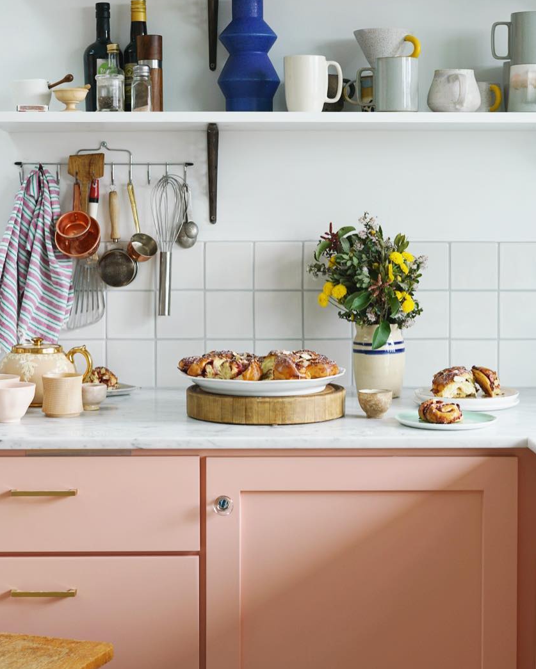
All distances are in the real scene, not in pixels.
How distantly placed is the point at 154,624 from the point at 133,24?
1.46m

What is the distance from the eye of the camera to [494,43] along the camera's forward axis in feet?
7.79

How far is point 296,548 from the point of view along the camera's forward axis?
1.92 m

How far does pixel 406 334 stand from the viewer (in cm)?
254

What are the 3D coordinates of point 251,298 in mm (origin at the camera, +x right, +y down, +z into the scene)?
(-43, -98, 2516)

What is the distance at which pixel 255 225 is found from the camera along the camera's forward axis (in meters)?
2.51

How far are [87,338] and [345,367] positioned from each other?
2.29 feet

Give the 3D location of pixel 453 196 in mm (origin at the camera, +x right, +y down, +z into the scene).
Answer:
(498, -371, 2519)

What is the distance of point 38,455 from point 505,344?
4.29 feet

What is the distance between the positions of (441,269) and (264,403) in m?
0.78

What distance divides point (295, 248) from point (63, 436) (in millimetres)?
894

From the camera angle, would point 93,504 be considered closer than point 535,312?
Yes

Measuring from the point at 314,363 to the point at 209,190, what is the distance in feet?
2.10

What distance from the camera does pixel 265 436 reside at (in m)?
1.90

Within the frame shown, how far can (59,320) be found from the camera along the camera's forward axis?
243cm

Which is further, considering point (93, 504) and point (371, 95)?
point (371, 95)

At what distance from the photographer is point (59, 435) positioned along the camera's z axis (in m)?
1.91

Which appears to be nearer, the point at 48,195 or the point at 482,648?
the point at 482,648

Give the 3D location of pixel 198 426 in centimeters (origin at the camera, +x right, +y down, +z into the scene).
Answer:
(-15, 20, 202)

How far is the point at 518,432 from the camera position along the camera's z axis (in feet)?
6.41

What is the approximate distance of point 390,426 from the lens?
6.64 ft
